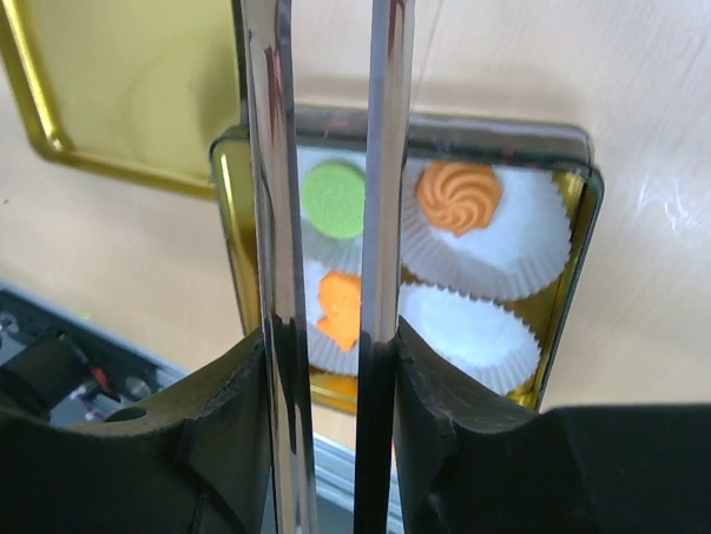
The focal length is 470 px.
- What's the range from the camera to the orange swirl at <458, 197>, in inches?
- About 8.7 in
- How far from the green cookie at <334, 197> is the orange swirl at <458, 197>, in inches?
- About 2.6 in
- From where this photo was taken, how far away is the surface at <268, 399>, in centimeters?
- About 11.4 cm
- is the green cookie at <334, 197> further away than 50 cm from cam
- No
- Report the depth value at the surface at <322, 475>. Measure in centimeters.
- About 44.0 cm
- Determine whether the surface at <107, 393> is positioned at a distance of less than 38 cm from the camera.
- No
